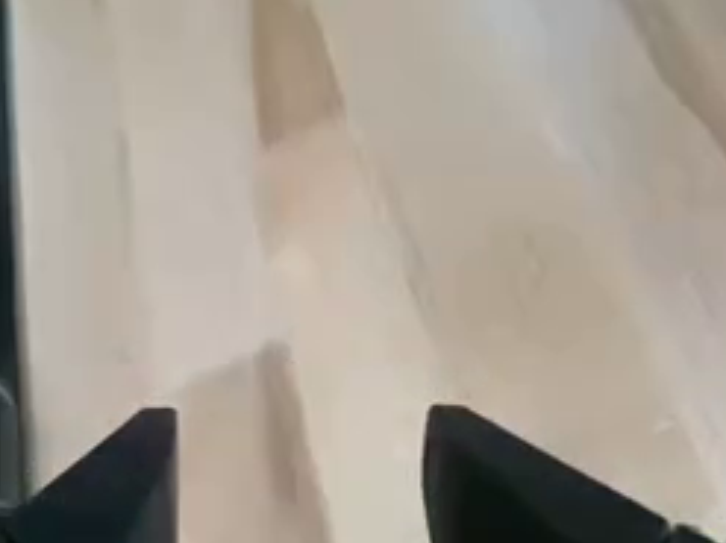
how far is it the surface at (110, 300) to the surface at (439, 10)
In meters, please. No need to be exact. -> Approximately 0.14 meters
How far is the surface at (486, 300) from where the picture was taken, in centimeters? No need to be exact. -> Approximately 26 centimeters
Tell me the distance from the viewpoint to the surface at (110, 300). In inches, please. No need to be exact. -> Approximately 12 inches
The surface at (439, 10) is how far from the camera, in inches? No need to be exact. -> Approximately 12 inches
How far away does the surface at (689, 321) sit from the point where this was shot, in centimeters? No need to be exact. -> Approximately 23 centimeters
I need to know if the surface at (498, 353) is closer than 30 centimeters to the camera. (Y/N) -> Y
